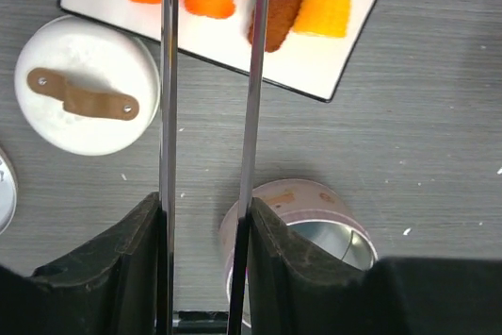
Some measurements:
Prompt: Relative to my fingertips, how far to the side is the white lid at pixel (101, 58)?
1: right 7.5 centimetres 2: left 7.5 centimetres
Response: 2

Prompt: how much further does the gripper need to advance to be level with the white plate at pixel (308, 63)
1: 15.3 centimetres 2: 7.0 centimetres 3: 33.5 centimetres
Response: 1

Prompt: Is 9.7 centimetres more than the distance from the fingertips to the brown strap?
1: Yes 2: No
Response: 2

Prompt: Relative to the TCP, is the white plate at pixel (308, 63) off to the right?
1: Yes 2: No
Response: 1

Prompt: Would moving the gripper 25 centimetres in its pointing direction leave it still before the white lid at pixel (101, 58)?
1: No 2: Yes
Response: 1

